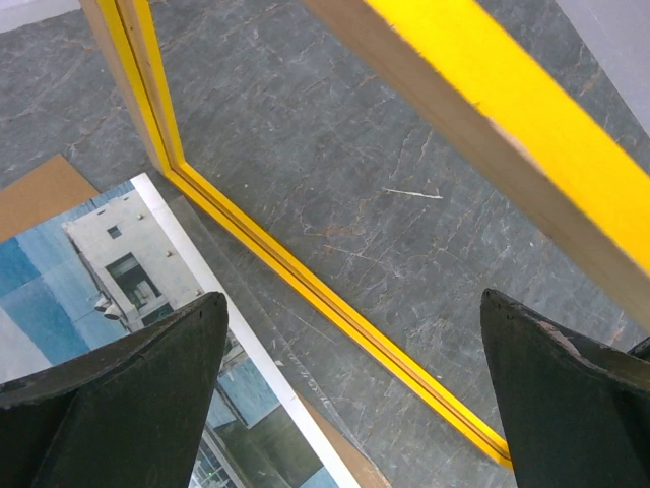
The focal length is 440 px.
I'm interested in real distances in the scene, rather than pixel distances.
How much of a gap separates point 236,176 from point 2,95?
0.198 m

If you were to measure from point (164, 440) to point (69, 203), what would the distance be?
13.07 inches

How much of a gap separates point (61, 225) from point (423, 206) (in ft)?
1.085

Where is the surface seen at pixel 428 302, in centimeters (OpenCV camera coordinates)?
(10.5, 5.9, 43.9)

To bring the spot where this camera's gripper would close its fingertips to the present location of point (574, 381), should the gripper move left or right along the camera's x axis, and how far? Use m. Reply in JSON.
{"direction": "right", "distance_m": 0.039}

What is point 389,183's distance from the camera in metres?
0.458

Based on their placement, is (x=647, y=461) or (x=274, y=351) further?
(x=274, y=351)

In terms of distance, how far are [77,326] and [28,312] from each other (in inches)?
1.39

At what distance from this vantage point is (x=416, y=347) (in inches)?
16.74

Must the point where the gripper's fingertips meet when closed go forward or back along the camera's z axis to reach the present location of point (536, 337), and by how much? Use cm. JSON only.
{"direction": "back", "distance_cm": 5.1}

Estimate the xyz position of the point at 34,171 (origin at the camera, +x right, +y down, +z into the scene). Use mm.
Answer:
(-236, -59, 374)

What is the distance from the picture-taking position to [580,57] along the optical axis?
577 mm

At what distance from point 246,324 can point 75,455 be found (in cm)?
31.9

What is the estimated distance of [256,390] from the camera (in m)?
0.378

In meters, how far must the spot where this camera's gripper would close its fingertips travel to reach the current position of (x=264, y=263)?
0.264

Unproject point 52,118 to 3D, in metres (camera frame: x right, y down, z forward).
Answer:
(-0.231, -0.107, 0.389)

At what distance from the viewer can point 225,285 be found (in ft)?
1.291

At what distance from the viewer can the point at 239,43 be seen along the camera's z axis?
17.67 inches

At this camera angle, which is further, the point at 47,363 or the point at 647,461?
the point at 47,363

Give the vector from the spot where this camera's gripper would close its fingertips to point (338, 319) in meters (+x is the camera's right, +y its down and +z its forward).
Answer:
(0.004, 0.052, 0.263)

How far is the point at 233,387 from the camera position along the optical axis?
374mm

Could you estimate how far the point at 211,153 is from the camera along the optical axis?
1.368 ft

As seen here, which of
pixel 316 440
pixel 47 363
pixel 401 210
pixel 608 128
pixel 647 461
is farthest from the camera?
pixel 608 128

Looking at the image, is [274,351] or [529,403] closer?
[529,403]

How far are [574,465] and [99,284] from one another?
366mm

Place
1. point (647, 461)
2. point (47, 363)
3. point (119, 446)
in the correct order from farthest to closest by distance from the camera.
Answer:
point (47, 363)
point (119, 446)
point (647, 461)

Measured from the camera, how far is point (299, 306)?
406 millimetres
